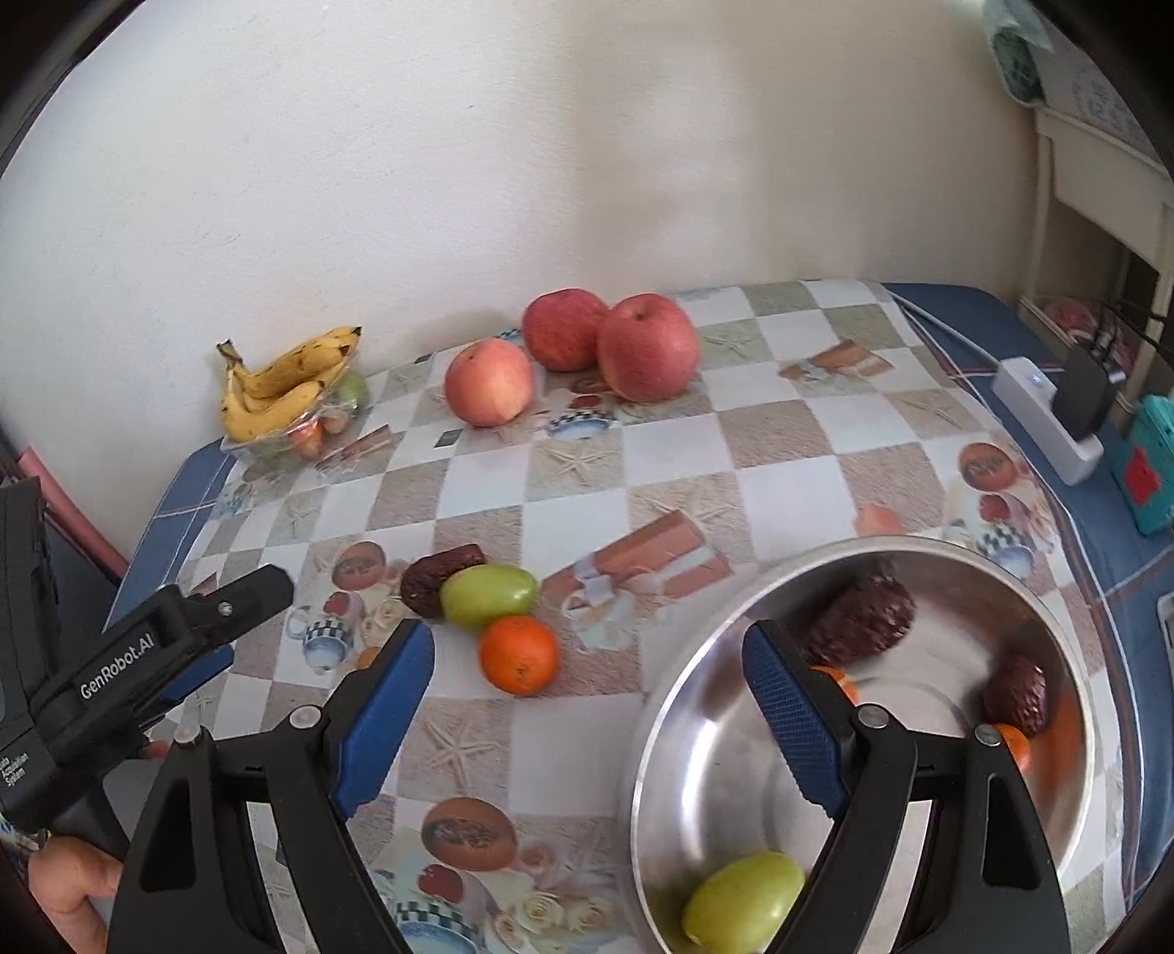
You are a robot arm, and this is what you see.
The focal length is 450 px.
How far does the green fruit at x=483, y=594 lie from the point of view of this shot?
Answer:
22.2 cm
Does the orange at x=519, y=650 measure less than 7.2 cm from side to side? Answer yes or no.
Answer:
yes
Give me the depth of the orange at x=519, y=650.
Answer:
20.0 cm
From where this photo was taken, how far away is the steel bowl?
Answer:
16.6 cm
